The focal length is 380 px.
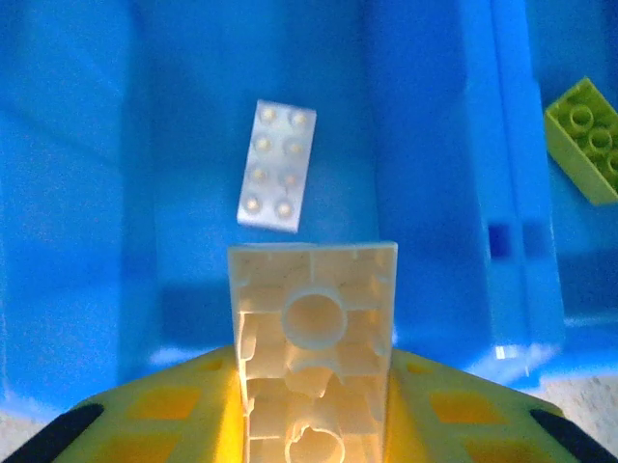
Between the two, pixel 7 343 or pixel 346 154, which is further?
pixel 346 154

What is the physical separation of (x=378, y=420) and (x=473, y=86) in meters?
0.093

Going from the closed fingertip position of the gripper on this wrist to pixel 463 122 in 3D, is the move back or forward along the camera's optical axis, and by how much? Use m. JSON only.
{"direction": "forward", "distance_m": 0.019}

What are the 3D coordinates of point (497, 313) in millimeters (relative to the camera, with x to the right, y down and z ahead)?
(53, 23, 104)

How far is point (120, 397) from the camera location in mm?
66

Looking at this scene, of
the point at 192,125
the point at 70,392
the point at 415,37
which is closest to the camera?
the point at 70,392

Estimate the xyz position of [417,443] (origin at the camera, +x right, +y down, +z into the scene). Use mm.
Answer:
(18, 34, 60)

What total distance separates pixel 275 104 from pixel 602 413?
0.257 metres

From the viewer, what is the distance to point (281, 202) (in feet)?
0.628

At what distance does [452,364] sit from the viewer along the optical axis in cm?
13.1

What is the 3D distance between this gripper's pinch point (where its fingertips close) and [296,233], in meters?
0.122

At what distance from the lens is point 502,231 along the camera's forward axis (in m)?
0.106

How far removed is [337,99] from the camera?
0.217 meters

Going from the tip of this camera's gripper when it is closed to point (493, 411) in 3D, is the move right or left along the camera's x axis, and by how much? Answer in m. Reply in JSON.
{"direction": "right", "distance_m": 0.030}

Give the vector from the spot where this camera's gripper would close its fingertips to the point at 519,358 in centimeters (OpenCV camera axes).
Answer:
(5.9, 0.3, 1.5)

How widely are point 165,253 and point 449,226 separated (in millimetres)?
151

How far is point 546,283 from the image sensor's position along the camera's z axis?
10.5cm

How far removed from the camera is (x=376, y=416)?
7.7cm

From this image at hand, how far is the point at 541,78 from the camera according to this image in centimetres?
22.3

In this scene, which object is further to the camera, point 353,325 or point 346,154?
point 346,154

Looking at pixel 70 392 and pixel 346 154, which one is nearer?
pixel 70 392

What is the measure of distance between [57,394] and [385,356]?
0.106 m

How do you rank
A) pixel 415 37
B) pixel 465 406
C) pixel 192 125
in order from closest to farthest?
pixel 465 406 → pixel 415 37 → pixel 192 125

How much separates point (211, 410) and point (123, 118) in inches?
6.36

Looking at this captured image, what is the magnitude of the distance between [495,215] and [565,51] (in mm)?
189

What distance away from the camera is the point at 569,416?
0.712 ft

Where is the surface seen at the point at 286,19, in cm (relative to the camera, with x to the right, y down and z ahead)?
(-1.3, -12.3, 21.8)
